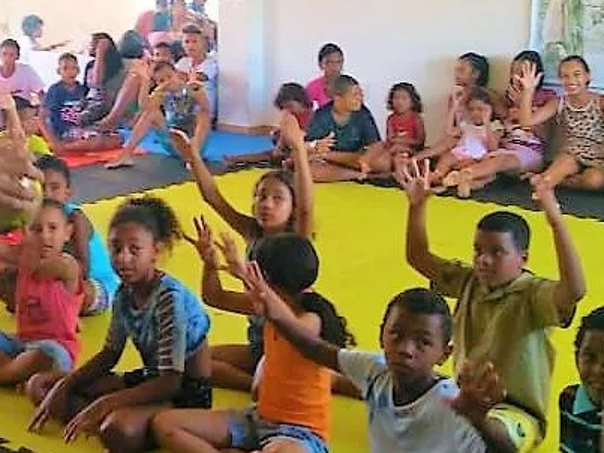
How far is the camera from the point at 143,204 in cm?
421

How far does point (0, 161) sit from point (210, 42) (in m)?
9.85

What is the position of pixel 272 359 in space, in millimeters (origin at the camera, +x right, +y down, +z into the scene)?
(-95, 420, 3871)

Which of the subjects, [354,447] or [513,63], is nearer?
[354,447]

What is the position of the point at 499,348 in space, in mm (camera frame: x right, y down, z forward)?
(633, 391, 3925)

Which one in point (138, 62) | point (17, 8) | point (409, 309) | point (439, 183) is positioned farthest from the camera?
point (17, 8)

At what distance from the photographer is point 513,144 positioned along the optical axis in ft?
28.9

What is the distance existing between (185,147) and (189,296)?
40.9 inches

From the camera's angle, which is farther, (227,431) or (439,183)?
(439,183)

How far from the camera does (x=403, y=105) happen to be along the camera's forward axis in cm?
929

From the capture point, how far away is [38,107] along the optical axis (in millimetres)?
10506

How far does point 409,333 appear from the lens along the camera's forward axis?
3.09m

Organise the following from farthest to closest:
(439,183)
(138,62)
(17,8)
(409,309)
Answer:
(17,8) → (138,62) → (439,183) → (409,309)

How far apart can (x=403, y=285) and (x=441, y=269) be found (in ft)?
6.23

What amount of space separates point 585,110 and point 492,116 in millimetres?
701

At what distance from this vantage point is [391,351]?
3.12m

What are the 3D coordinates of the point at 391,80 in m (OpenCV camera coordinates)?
(0.74, -1.20, 10.05)

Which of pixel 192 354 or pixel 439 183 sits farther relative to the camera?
pixel 439 183

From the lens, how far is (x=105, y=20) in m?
13.3

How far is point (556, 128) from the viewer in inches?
351

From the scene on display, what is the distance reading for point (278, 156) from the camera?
31.0ft

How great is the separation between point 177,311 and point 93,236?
1765 mm

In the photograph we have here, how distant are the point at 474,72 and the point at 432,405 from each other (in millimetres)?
6304
